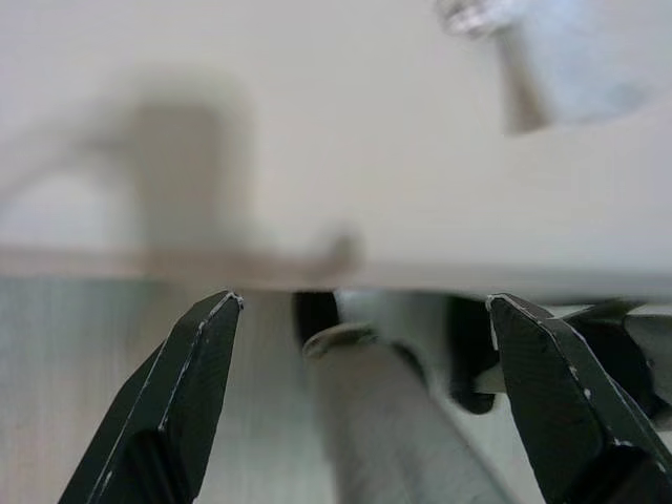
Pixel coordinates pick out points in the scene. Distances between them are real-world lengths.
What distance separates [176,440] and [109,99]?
0.18m

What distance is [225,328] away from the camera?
0.321 ft

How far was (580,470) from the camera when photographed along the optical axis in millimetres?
69

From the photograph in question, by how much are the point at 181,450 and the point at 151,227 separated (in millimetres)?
161

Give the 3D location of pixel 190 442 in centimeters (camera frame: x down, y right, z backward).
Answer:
(3.4, -2.7, -7.6)

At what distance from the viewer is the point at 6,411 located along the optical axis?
637mm

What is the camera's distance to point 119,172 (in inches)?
7.89

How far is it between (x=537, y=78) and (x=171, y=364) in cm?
22.3

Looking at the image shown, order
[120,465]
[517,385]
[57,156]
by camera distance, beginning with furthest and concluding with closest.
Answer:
1. [57,156]
2. [517,385]
3. [120,465]

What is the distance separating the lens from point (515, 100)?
0.22 m

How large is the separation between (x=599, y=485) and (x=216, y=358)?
7.3 centimetres

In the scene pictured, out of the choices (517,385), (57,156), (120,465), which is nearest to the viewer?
(120,465)

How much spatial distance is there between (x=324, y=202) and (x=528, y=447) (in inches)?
6.09

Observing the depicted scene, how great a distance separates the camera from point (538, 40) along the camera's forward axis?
0.705 ft

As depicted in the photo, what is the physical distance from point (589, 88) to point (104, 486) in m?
0.26

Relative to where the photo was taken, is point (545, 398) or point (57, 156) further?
point (57, 156)

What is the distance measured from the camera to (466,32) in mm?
213

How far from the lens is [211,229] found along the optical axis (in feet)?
0.71

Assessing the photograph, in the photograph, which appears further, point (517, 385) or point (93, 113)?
point (93, 113)

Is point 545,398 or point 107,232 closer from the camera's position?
point 545,398

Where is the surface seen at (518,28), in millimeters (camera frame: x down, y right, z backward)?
(-113, 91, -214)

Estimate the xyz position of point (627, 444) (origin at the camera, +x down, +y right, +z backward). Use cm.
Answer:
(2.9, 4.3, -6.3)

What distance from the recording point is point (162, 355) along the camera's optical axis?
7.5cm
